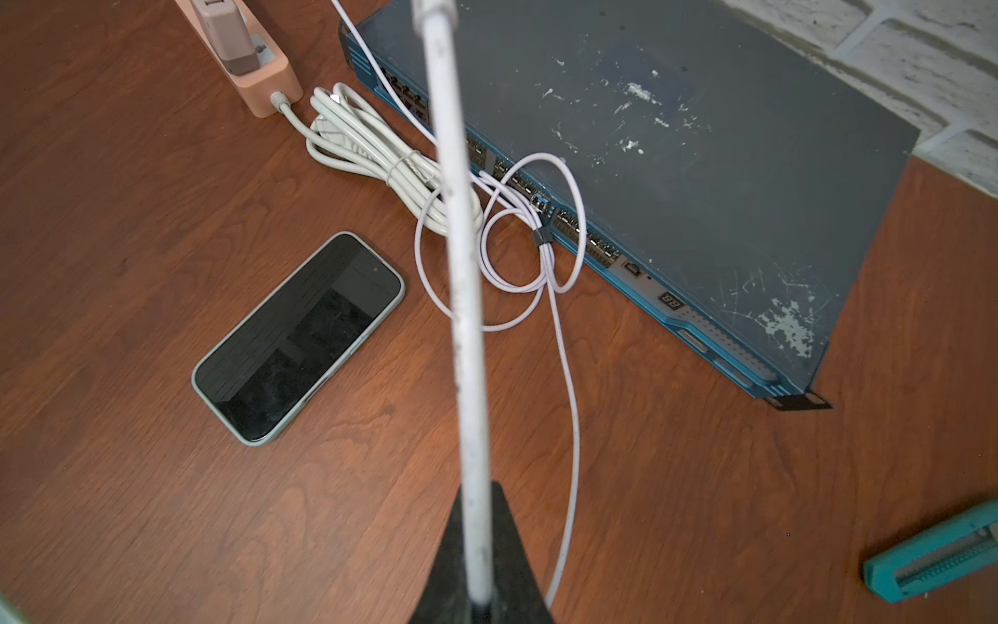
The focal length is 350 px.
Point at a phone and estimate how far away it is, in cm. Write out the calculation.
Pixel: (261, 373)
Edge pixels: (263, 301), (335, 372)
Size in the image = sqrt((335 - 263)**2 + (372 - 301)**2) = 101 px
True size ~ 7.5 cm
Distance = focal length * true size / size in the image = 350 * 7.5 / 101 = 26.0 cm
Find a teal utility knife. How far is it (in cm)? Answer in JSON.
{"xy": [892, 568], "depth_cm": 24.0}
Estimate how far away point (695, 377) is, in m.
0.281
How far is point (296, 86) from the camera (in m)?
0.322
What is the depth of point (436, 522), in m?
0.236
